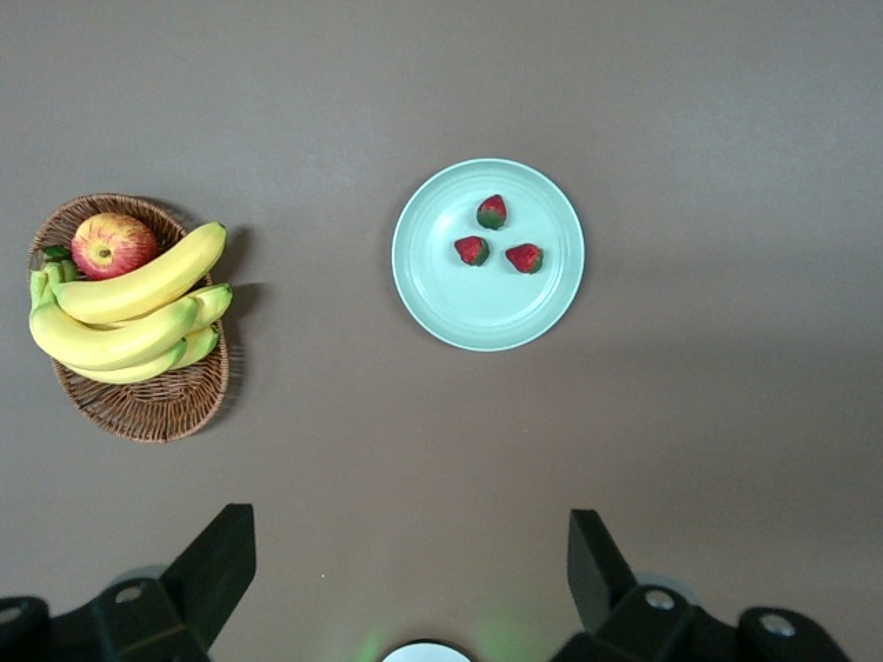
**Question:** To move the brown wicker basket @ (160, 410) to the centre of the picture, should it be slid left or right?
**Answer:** right

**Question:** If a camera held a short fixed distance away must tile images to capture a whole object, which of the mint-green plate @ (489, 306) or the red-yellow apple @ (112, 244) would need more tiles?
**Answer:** the mint-green plate

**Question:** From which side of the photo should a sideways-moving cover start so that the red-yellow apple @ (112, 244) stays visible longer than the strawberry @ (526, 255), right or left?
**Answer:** right

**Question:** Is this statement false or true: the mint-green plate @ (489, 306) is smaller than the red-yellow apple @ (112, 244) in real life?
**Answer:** false

